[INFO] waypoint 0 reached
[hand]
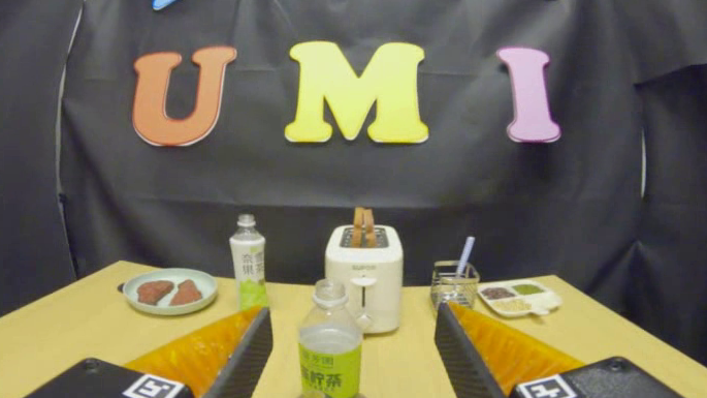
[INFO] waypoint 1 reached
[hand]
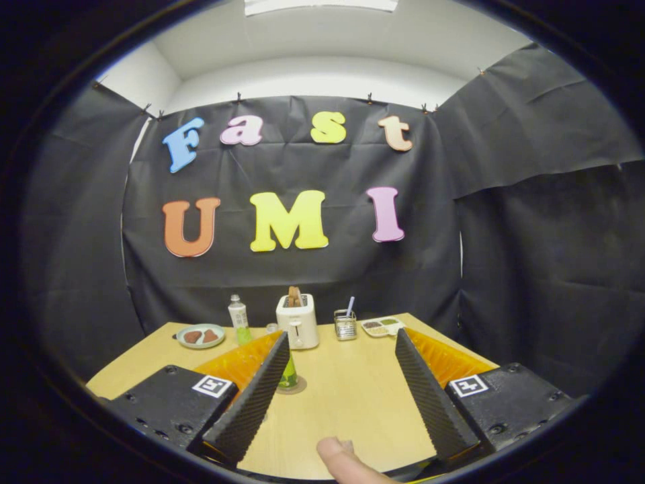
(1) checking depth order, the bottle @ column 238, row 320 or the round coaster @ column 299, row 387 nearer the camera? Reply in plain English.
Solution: It looks like the round coaster is nearer.
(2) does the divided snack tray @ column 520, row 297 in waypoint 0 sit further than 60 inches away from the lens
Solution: No
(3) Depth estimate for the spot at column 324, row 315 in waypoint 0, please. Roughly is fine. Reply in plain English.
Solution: About 11 inches.
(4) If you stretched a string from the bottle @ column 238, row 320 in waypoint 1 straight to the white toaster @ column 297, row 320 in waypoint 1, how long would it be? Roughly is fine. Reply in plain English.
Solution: It's about 8 inches.
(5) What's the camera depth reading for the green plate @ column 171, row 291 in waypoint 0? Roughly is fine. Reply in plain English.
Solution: The green plate @ column 171, row 291 in waypoint 0 sits about 23 inches away.
